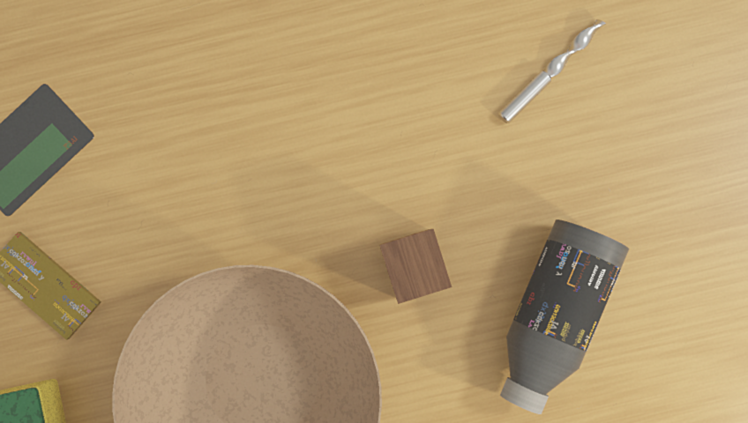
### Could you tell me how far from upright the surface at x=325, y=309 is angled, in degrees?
36 deg

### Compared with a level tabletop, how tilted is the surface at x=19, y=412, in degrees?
0 deg

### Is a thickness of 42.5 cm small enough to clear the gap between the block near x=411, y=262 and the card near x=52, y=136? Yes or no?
No

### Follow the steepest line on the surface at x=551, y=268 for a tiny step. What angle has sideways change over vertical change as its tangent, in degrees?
40 deg

